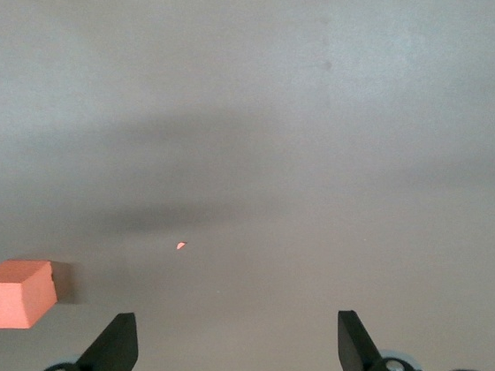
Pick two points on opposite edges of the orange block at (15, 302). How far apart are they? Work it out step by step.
Real size: about 8.8 cm
Endpoints: (15, 260), (15, 328)
Size in pixels = 328 - 260 = 68 px
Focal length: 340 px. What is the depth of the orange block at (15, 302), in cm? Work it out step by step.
Depth = focal length * real size / size in pixels = 340 * 8.8 / 68 = 44.0 cm
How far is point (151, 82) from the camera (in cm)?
39.4
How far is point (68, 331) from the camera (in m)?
0.492
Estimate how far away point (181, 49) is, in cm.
38.3
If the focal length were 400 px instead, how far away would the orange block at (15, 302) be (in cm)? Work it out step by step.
Depth = focal length * real size / size in pixels = 400 * 8.8 / 68 = 51.8 cm
